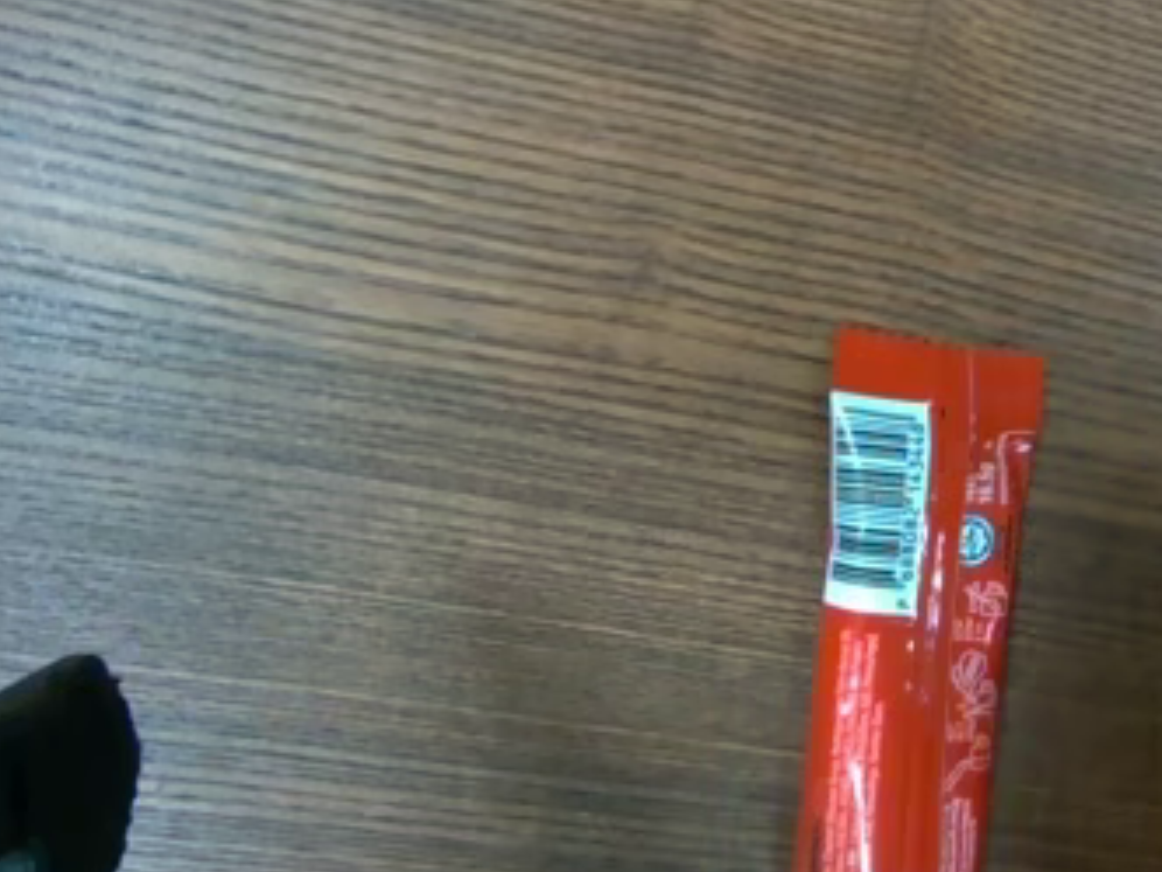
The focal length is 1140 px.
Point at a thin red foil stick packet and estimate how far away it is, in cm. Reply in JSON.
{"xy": [936, 404], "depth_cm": 17.7}
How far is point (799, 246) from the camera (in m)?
0.179
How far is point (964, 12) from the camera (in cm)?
18.4
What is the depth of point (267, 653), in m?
0.164
